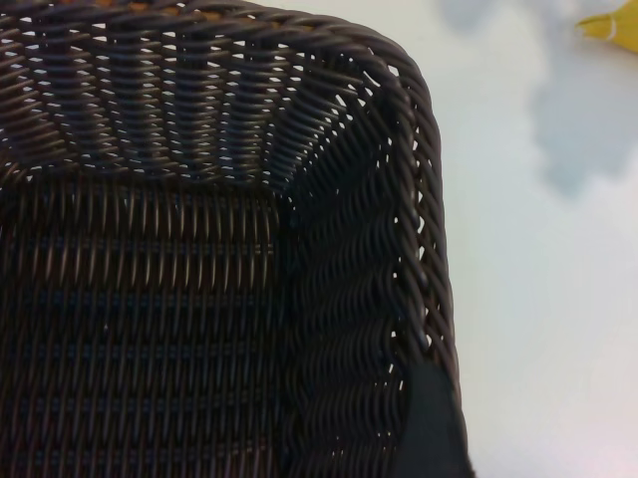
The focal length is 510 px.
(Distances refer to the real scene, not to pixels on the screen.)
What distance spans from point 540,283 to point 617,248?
62 mm

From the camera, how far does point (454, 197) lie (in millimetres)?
317

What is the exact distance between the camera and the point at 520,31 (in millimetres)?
364

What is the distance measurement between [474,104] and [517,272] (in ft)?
0.370

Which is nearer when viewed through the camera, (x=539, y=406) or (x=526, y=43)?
(x=539, y=406)

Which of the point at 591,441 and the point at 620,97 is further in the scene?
the point at 620,97

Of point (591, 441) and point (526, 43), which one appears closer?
point (591, 441)

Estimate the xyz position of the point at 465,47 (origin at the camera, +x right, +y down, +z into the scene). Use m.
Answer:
(0.094, -0.121, 0.350)

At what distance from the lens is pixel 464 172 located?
0.323 m

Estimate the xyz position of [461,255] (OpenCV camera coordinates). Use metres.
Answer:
(0.081, 0.018, 0.307)

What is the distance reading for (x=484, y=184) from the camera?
0.323 meters

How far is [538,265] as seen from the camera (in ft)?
1.034

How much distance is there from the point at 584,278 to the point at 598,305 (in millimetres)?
18

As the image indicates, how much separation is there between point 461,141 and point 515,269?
3.40 inches

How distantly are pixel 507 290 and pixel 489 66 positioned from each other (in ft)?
0.501

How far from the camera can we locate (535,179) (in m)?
0.333

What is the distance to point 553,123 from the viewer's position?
0.348 m

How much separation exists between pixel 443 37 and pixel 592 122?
4.65 inches

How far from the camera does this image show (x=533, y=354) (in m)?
0.298

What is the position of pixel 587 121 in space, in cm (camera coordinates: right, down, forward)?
(17.9, -7.1, 35.4)

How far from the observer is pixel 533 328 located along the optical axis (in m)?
0.303
